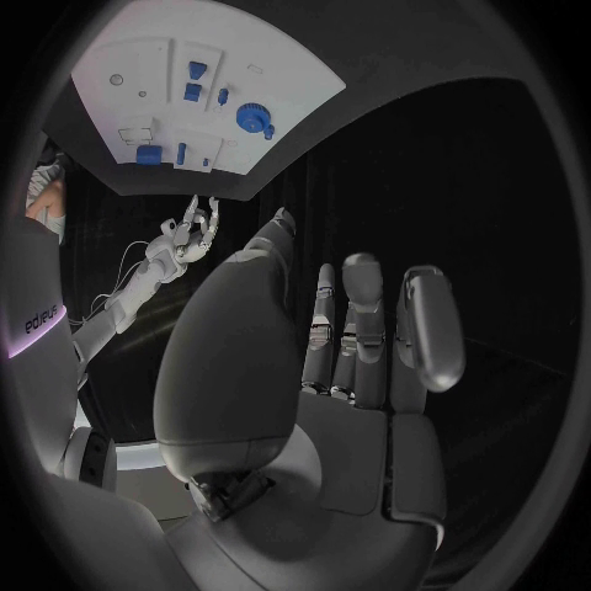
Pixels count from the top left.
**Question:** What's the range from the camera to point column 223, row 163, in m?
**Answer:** 0.381m.

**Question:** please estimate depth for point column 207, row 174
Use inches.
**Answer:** 17.7in.

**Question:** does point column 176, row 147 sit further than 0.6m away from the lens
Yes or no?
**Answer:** No.

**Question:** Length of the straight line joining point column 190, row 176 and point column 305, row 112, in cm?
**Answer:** 43.4cm.

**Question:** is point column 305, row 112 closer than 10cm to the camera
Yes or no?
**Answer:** No.

